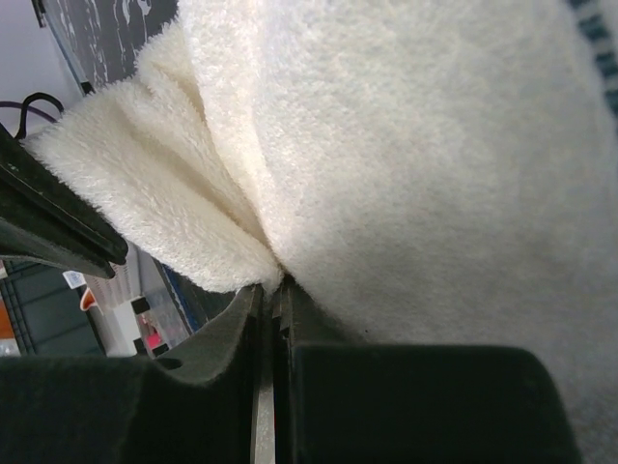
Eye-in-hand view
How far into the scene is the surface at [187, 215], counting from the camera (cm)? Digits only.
13.1
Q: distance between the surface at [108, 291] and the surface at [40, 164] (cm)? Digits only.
65.7
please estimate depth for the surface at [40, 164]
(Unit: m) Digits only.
0.118
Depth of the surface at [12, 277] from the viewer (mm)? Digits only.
2080
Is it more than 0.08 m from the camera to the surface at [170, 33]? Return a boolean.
true
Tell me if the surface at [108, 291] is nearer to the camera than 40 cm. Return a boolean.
false
